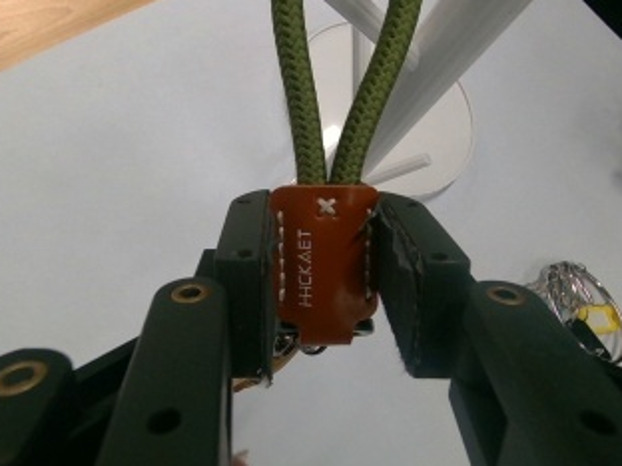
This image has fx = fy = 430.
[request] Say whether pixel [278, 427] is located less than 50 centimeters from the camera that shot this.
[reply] Yes.
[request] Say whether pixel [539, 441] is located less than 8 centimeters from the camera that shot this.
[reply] Yes.
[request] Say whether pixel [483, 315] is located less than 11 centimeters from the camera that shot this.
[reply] Yes.
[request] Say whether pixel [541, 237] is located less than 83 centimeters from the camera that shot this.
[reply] Yes.
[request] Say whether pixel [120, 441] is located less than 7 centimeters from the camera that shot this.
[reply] Yes.
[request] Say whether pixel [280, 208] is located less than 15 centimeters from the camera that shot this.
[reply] Yes.
